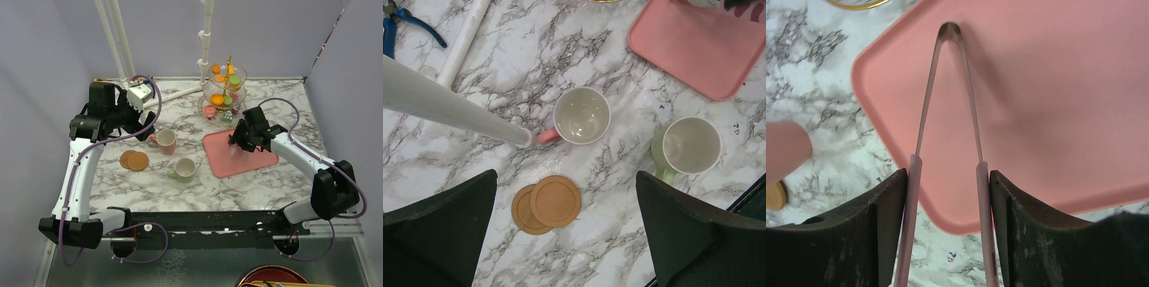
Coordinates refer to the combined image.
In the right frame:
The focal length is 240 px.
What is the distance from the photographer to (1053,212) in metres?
0.080

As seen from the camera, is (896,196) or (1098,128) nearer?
(896,196)

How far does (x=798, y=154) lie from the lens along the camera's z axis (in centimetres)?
30.9

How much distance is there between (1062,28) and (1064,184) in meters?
0.130

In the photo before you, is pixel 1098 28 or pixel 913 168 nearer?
pixel 913 168

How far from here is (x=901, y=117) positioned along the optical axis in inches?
9.92

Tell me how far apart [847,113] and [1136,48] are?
28.5 centimetres

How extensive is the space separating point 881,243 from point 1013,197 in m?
0.056

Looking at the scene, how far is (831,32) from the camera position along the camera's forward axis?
0.810ft

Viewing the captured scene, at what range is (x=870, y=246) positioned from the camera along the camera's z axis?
0.271ft

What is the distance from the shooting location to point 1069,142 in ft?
0.643

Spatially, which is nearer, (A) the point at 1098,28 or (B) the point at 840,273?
(B) the point at 840,273

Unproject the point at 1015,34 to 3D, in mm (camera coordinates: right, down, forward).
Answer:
(44, -87, 182)

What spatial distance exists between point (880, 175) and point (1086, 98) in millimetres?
244

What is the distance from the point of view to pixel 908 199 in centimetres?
13.2

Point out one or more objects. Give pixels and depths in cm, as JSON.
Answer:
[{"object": "tray", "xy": [1053, 89], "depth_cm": 18.6}]

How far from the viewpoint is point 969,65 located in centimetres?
20.5

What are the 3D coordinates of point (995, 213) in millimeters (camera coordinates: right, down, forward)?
(20, 39, 132)
